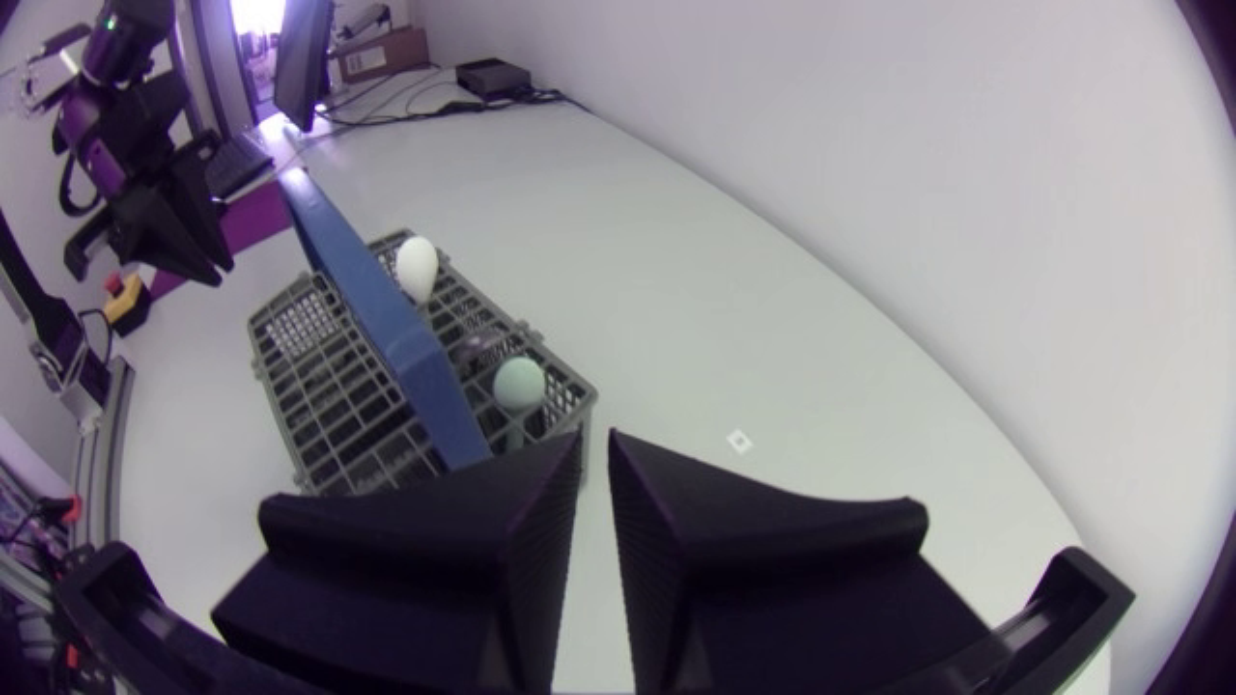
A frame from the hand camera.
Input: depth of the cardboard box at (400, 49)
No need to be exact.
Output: Somewhere near 1673 millimeters.
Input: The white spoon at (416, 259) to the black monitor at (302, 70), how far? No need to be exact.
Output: 808 millimeters
